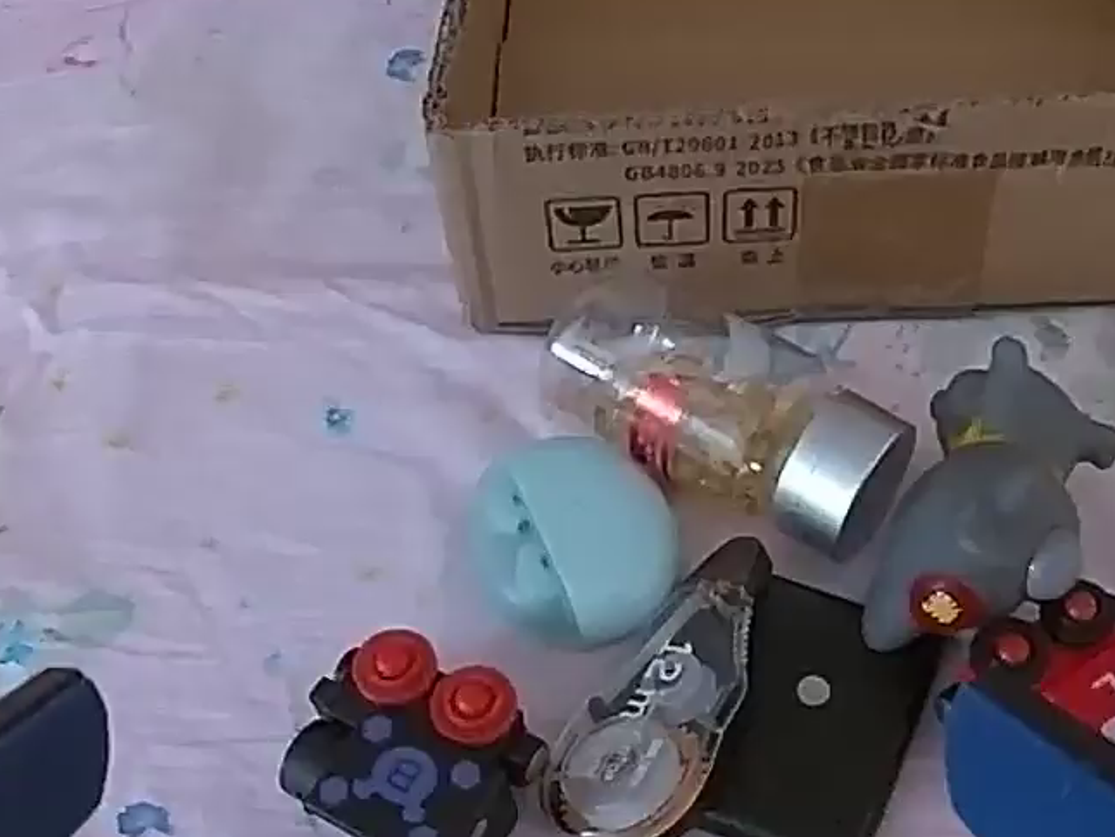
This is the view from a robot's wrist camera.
If you stretched a string from the teal round case at (572, 541) straight to the grey elephant toy at (995, 506), how long would it be?
[A] 6.3 cm
[B] 25.2 cm
[C] 10.0 cm
[D] 15.9 cm
Answer:
[C] 10.0 cm
How far are the black card at (822, 739) and the empty cardboard box at (865, 66) from each other?
[A] 13.1 cm
[B] 25.8 cm
Answer:
[B] 25.8 cm
Tell which is farther away: the correction tape or the empty cardboard box.
[A] the empty cardboard box
[B] the correction tape
Answer:
[A] the empty cardboard box
I'd like to know the width of the teal round case.
[A] 15.6 cm
[B] 2.9 cm
[C] 5.1 cm
[D] 8.9 cm
Answer:
[C] 5.1 cm
